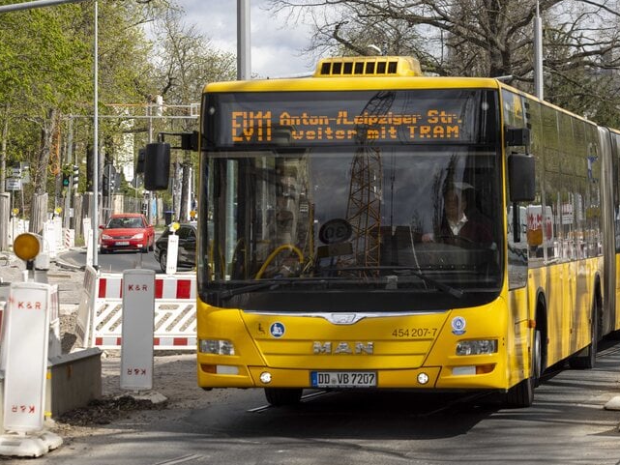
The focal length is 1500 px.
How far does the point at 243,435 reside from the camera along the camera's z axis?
491 inches

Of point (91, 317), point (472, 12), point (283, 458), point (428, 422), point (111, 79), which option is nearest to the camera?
point (283, 458)

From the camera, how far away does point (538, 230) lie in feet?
46.9

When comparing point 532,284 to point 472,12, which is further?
point 472,12

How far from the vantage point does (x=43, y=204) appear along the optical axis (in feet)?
192

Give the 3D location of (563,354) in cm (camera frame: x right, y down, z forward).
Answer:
(273, 131, 1613)

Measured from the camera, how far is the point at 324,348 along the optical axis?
1232 cm

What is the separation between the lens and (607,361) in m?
20.4

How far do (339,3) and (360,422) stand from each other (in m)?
32.2

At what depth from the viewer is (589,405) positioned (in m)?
14.5

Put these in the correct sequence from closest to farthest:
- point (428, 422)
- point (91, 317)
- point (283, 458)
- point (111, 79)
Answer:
point (283, 458) < point (428, 422) < point (91, 317) < point (111, 79)

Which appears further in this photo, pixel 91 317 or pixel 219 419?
pixel 91 317

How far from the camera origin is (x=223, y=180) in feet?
41.9

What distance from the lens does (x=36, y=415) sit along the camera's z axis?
448 inches

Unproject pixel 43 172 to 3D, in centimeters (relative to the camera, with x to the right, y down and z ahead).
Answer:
(-1106, -249, 6273)

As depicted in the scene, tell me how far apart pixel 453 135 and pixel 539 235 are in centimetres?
213

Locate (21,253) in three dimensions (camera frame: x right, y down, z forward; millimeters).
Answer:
(-2351, 173, 12366)

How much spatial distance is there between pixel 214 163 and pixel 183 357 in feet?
27.6

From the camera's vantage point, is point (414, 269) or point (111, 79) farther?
point (111, 79)

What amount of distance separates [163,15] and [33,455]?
68.6 metres

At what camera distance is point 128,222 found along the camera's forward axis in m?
65.0

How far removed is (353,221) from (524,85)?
122 feet

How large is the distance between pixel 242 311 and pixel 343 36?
32532 mm
